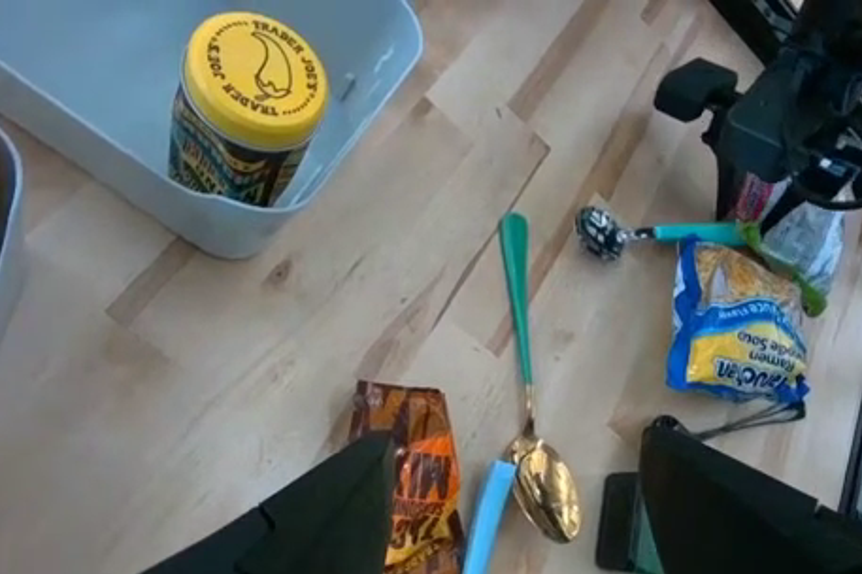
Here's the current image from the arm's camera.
Query: Reading this photo left to right like a line of text, which comes first, the blue handle located at (483,531) or the yellow-lidded jar located at (248,112)?
Result: the yellow-lidded jar
Query: For a time-of-flight sensor at the lens, would the blue handle located at (483,531) or the yellow-lidded jar located at (248,112) return its echo earlier? Answer the blue handle located at (483,531) or the yellow-lidded jar located at (248,112).
Result: the yellow-lidded jar
Query: To centre the yellow-lidded jar located at (248,112) in the shot, which way should the camera pan, left or right?
Result: left
Query: If you moved straight from the lens to each object at the same pace, which trip, to the yellow-lidded jar located at (248,112) or the blue handle located at (483,531), would be quicker?
Result: the yellow-lidded jar
